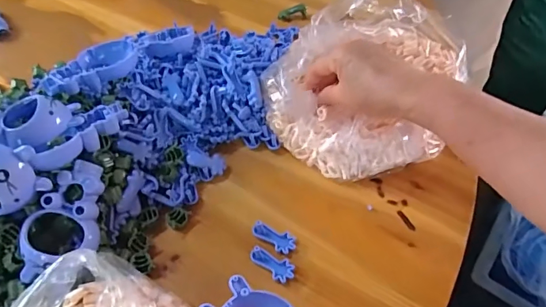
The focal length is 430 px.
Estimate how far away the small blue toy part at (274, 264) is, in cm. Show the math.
Edge pixels: (254, 246), (293, 278)
Real size: about 4.3 cm
Apparent size = sqrt((293 - 254)^2 + (278 - 246)^2) = 50 px
Distance = focal length * real size / apparent size = 430 * 4.3 / 50 = 37.0 cm
